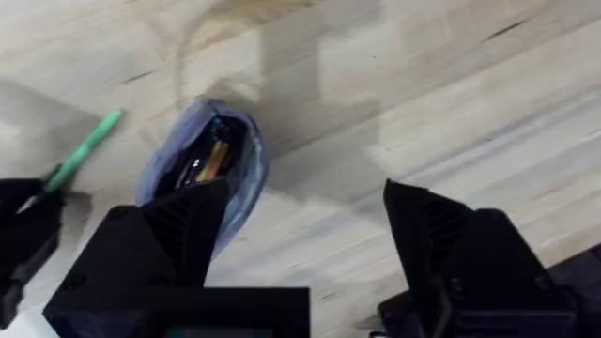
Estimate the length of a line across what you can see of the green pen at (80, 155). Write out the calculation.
Real span ≈ 11.4 cm
Endpoints: (46, 192), (123, 112)
Span in the image = √((123 - 46)² + (192 - 112)²) = 111 px
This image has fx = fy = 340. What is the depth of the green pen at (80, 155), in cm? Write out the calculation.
Distance from the camera = focal length · real span / span in the image = 340 · 11.4 / 111 = 34.9 cm
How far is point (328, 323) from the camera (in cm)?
46.0
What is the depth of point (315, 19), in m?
0.358
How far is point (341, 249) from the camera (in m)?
0.434
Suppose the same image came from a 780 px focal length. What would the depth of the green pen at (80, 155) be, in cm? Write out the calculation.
Distance from the camera = focal length · real span / span in the image = 780 · 11.4 / 111 = 80.1 cm
